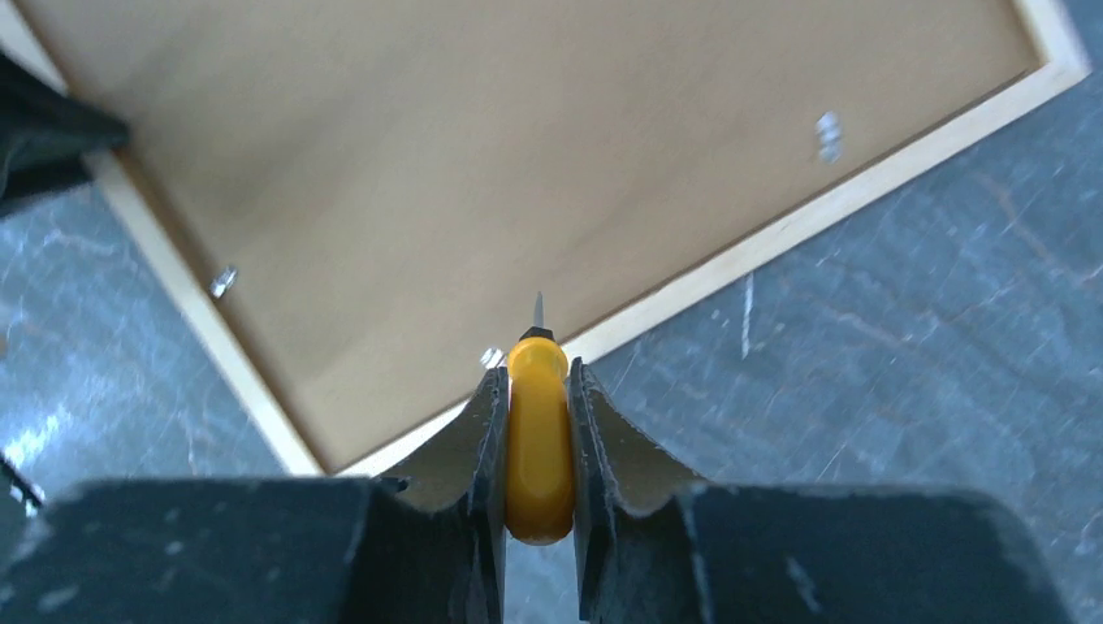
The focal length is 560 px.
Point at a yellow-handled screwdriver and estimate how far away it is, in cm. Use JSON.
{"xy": [537, 447], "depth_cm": 9.0}
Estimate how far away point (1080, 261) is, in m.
0.290
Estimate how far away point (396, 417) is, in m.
0.301
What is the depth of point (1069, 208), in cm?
28.7
